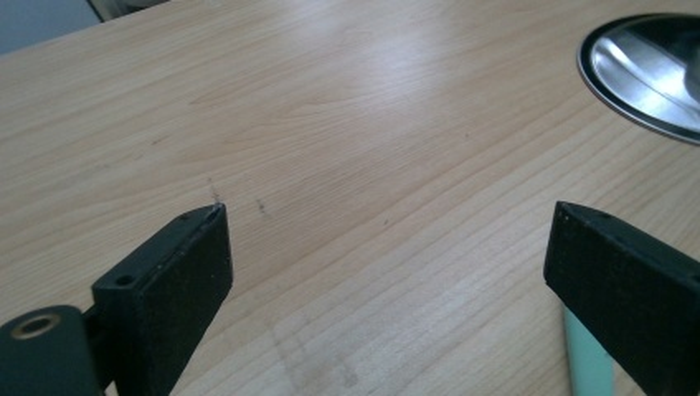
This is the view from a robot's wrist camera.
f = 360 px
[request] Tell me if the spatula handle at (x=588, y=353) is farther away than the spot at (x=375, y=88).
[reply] nope
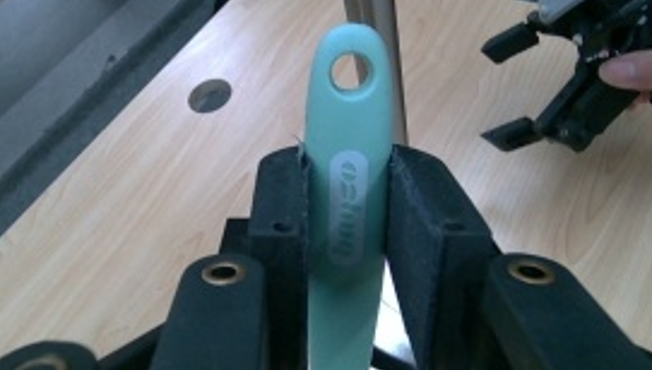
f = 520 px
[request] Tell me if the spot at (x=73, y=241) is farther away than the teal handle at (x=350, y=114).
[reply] yep
